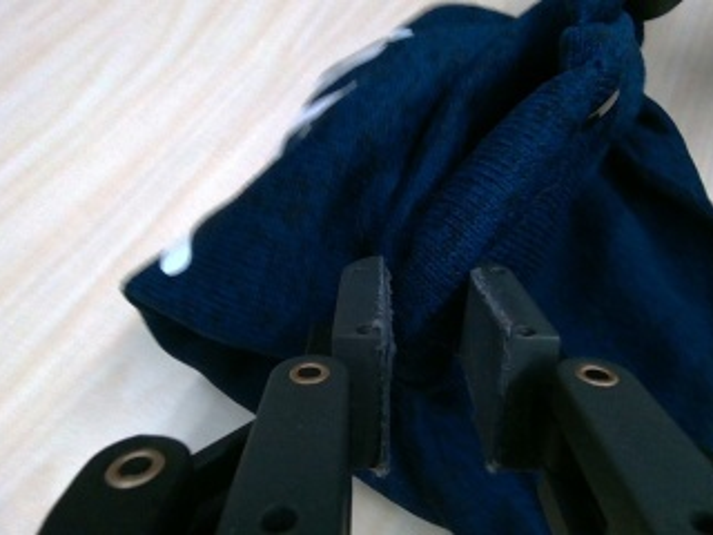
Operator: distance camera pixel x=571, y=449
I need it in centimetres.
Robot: It's roughly 6.6 centimetres from the lens.
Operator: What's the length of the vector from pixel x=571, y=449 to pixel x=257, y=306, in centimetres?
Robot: Estimated: 8.1 centimetres.
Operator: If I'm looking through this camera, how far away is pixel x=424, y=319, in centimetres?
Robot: Pixel x=424, y=319 sits about 10.3 centimetres away.
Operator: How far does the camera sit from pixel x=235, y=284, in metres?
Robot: Pixel x=235, y=284 sits about 0.124 metres away.
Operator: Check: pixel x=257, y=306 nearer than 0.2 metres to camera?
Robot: yes
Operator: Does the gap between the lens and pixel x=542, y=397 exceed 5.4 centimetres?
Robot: yes
